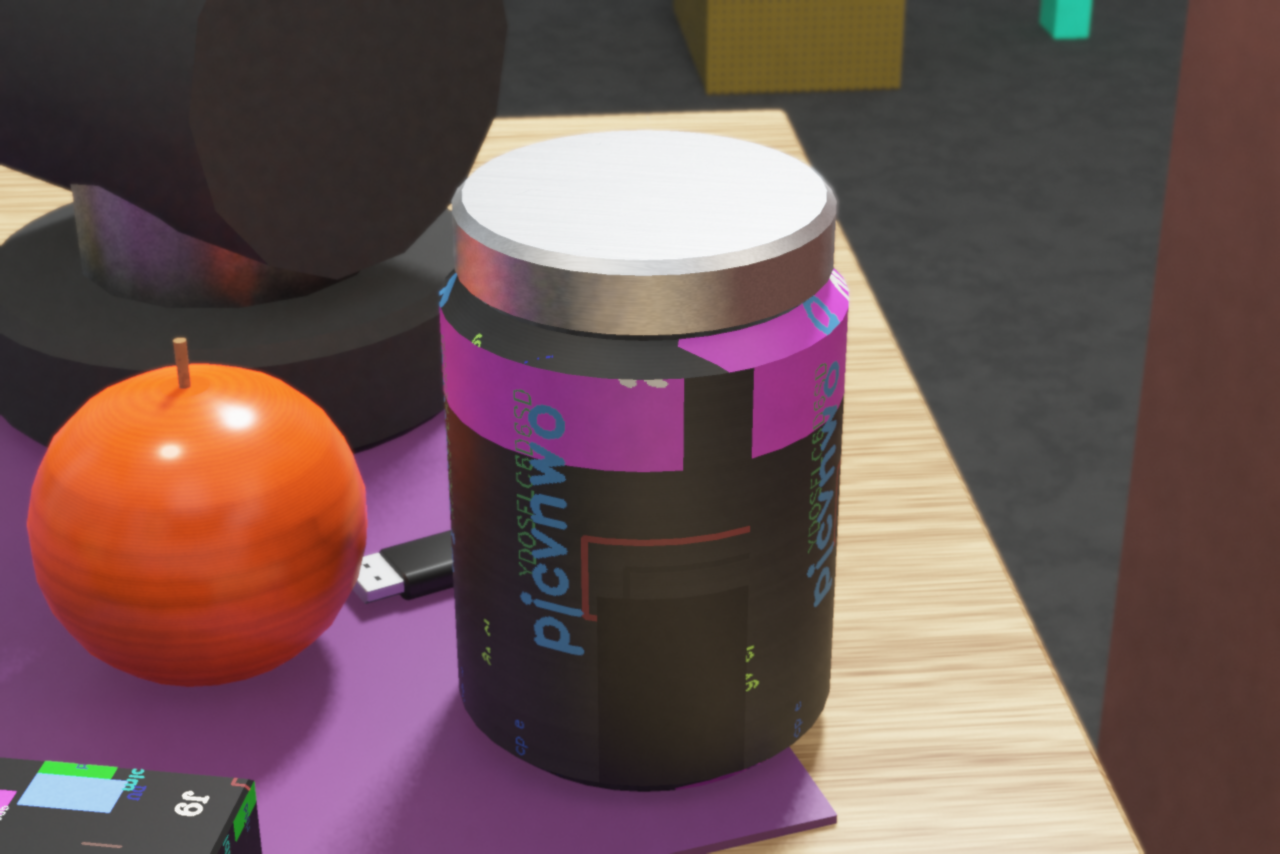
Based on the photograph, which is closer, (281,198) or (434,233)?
(281,198)

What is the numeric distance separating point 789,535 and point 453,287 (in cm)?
7.7

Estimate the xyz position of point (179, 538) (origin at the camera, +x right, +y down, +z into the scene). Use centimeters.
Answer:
(-8.8, 2.1, 39.1)

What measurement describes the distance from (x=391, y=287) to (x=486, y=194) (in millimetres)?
160

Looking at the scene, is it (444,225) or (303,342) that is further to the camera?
(444,225)

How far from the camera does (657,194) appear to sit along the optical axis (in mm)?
371

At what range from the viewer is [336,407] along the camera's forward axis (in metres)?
0.506

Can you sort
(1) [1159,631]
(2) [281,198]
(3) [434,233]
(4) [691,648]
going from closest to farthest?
(4) [691,648] → (2) [281,198] → (3) [434,233] → (1) [1159,631]

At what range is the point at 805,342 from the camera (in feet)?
1.181

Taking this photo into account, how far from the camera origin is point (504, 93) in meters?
3.463

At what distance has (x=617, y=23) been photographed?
12.591 feet

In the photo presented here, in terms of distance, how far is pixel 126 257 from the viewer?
514 millimetres

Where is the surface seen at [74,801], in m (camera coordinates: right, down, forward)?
(-0.096, 0.063, 0.346)

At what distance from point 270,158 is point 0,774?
0.576ft

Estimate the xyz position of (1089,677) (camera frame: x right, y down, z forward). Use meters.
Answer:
(0.419, 0.233, 1.904)

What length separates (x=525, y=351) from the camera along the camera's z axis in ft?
1.164

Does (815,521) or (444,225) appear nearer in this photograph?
(815,521)

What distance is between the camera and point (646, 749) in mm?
383

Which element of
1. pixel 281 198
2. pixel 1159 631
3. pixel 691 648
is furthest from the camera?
pixel 1159 631

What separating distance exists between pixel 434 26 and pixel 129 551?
0.174m

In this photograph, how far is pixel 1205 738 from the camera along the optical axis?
0.794 m

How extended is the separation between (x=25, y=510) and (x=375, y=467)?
85 millimetres

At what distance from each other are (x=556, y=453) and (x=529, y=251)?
0.036 metres
